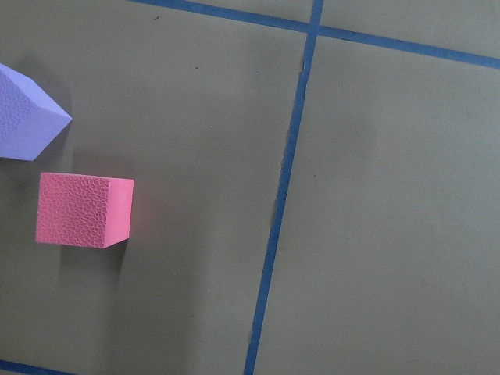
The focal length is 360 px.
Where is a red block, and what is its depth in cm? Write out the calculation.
Pixel: (83, 209)
Endpoints: (81, 246), (87, 175)
Apparent size = √((87 − 81)² + (246 − 175)²) = 71 px
True size ≈ 6.1 cm
Distance from the camera = focal length × true size / apparent size = 360 × 6.1 / 71 = 30.9 cm
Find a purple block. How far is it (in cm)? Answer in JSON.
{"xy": [23, 122], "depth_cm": 31.2}
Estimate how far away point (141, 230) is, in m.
0.37
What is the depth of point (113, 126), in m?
0.37
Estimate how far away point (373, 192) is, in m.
0.37
